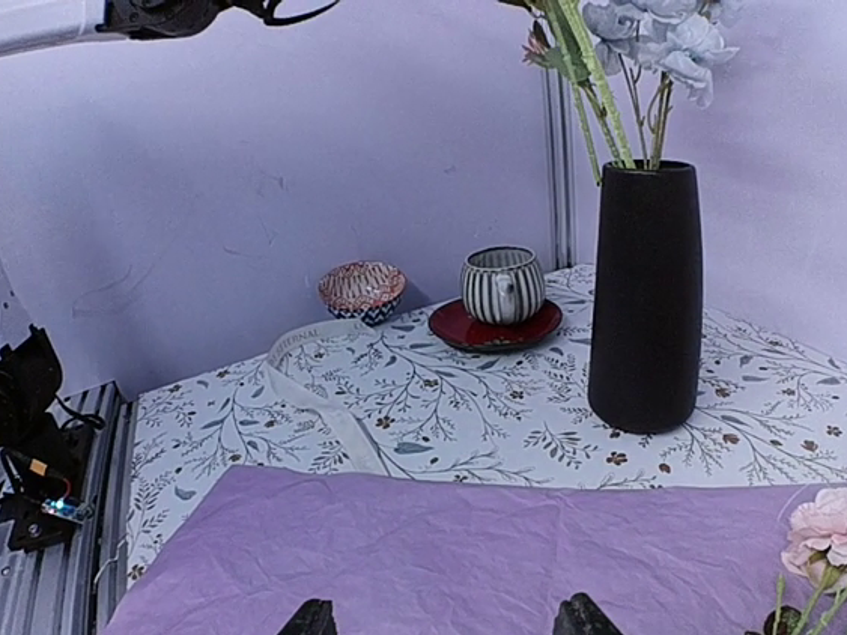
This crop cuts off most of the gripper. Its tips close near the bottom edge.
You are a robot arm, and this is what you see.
To be in line with the tall matte black tapered vase, the fingertips should slide 15.3 centimeters right.
The approach depth from the fingertips to the lilac tissue paper sheet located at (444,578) is about 14.9 centimeters.
Looking down the gripper's axis, the fingertips are behind the tall matte black tapered vase by 27.2 centimeters.
